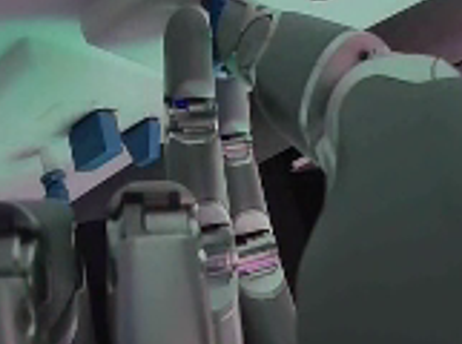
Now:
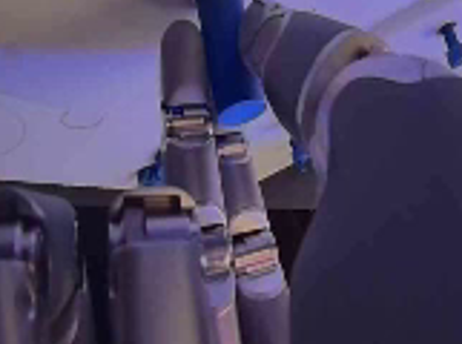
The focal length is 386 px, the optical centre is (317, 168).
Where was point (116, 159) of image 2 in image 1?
out of view
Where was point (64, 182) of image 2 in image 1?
out of view
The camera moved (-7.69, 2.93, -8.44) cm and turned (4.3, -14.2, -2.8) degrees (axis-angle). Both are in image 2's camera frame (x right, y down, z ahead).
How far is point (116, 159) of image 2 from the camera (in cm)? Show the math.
Match in image 1: out of view, so can't triangulate
Estimated depth ≈ 24.0 cm
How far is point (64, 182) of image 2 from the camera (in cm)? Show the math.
Match in image 1: out of view, so can't triangulate
Estimated depth ≈ 24.3 cm
